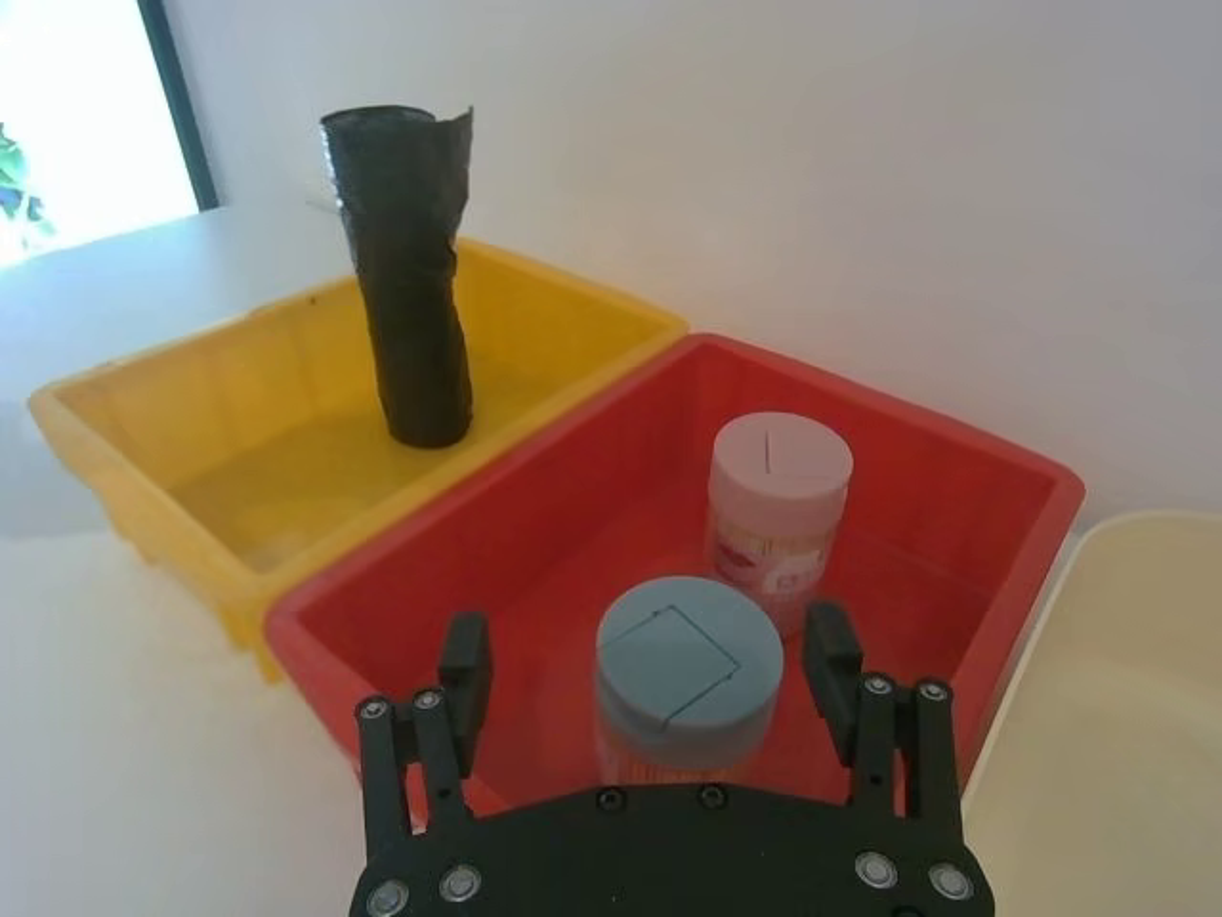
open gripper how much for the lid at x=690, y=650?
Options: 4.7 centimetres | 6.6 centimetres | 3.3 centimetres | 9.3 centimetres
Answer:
4.7 centimetres
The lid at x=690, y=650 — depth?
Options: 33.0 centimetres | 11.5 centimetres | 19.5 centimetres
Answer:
19.5 centimetres
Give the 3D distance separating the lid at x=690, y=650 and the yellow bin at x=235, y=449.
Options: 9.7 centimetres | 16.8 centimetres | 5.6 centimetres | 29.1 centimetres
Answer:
29.1 centimetres
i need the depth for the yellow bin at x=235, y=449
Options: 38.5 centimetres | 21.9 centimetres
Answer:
38.5 centimetres
